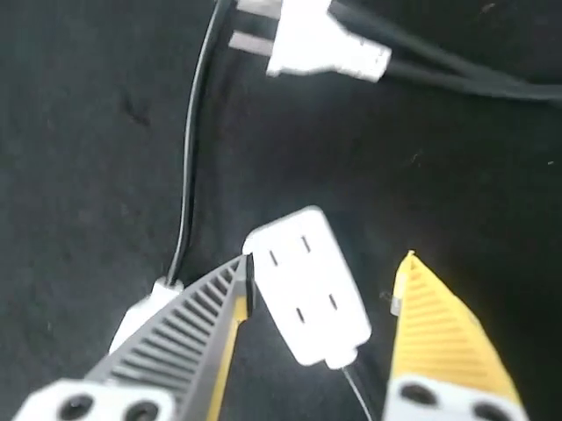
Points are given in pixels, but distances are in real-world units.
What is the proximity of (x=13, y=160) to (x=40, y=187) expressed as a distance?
0.57 inches

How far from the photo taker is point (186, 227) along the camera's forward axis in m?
0.151

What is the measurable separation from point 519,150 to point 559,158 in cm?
1.4

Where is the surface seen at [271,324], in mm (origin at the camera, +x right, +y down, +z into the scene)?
(0, 46, 155)

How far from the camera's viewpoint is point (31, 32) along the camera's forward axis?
0.147 metres

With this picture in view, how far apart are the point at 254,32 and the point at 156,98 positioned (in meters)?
0.042

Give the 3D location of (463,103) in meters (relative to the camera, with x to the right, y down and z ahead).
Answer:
(0.066, -0.035, 0.139)

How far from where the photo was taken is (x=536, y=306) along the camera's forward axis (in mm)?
146

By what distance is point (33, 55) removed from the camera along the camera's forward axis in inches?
5.84

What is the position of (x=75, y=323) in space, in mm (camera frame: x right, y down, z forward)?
(-79, 47, 162)

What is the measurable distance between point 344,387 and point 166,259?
0.280 feet

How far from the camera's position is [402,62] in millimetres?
138

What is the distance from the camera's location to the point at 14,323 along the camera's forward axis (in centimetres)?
16.5

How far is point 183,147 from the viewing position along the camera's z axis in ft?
0.485

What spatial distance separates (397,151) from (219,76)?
6.9 cm

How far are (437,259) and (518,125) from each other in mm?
54

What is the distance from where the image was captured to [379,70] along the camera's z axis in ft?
0.448

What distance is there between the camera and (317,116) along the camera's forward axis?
0.470 ft
